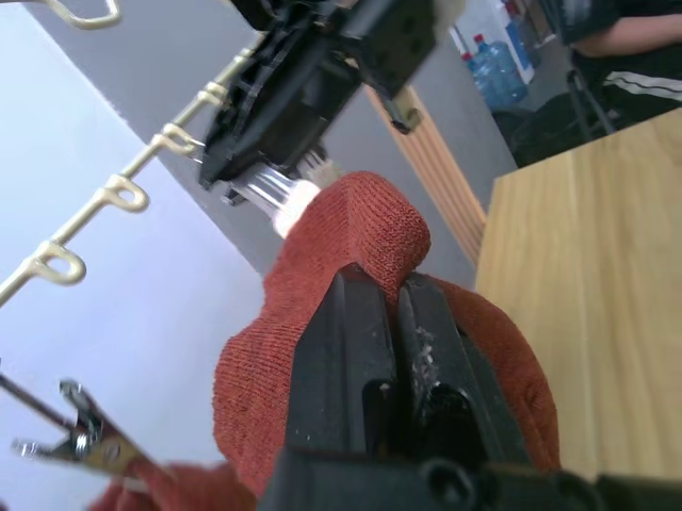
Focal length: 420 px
Estimate depth: the point at 396,266. In inches, please. About 3.5 in
Estimate depth: the point at 319,262. In inches, please. About 4.4 in
Estimate depth: the point at 653,214. In inches, please. About 15.9 in
Estimate depth: the point at 264,83. In inches, please. About 5.4 in
Estimate depth: the point at 238,165. In inches, please. About 5.8 in
Estimate depth: the point at 533,378. In inches, please. About 4.0 in
